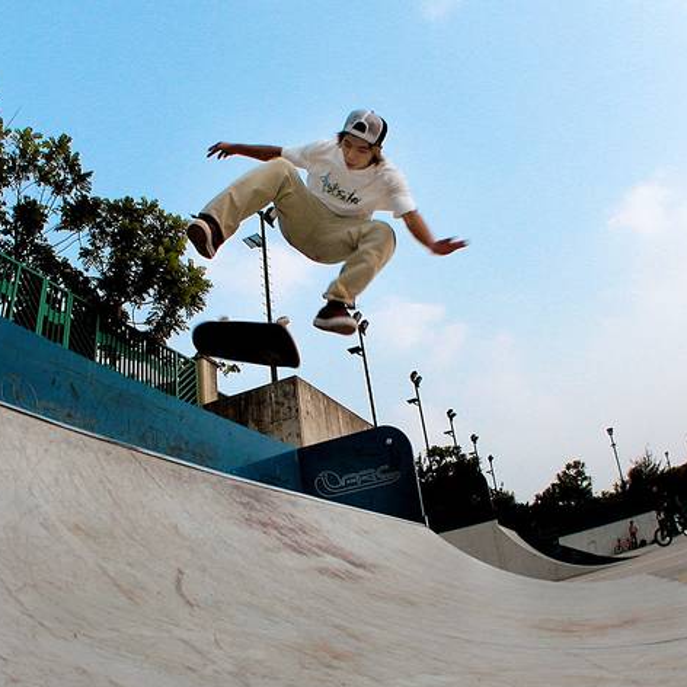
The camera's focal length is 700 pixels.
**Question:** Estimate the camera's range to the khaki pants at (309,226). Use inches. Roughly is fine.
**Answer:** About 150 in from the camera.

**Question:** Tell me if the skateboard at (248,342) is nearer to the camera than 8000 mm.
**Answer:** yes

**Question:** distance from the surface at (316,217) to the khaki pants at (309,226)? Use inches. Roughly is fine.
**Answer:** About 3 in, straight-line.

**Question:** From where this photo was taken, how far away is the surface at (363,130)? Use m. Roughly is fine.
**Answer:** The depth is 3.53 m.

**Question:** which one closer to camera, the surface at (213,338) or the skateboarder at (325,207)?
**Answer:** The nearer one is the skateboarder at (325,207).

